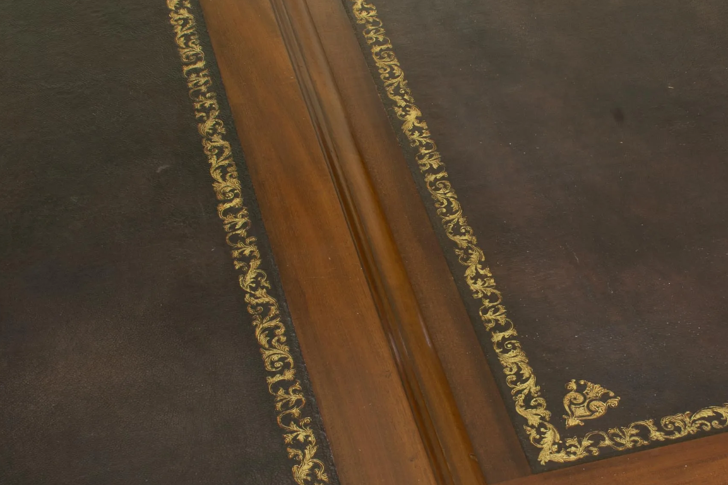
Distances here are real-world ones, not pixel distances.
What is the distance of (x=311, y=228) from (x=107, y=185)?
0.17 m

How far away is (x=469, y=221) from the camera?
106cm

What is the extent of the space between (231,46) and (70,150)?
179 millimetres

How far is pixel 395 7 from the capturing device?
4.24ft

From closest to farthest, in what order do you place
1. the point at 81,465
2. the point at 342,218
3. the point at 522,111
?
the point at 81,465 < the point at 342,218 < the point at 522,111

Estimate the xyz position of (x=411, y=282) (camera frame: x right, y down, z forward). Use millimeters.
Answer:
(37, 31, 999)

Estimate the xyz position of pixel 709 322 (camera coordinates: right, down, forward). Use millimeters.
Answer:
(260, 60, 950)

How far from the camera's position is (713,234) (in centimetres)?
102

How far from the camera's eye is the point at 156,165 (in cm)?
103

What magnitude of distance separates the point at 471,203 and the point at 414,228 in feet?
0.19

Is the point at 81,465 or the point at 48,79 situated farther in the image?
the point at 48,79

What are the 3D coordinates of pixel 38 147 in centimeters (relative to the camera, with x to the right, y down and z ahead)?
(-26, -7, 106)

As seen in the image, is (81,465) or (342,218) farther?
(342,218)

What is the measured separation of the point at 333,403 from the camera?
0.83m

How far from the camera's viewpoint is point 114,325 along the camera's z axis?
2.96 ft

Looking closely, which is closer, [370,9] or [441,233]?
[441,233]

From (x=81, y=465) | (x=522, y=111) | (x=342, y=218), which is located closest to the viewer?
(x=81, y=465)

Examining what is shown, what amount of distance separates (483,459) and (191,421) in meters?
0.20

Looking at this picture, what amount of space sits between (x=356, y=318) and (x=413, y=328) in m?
0.06

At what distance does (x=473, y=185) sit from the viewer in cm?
109

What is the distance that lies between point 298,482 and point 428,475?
0.26 ft

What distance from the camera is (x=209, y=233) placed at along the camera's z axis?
38.0 inches

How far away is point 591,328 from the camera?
0.95 metres
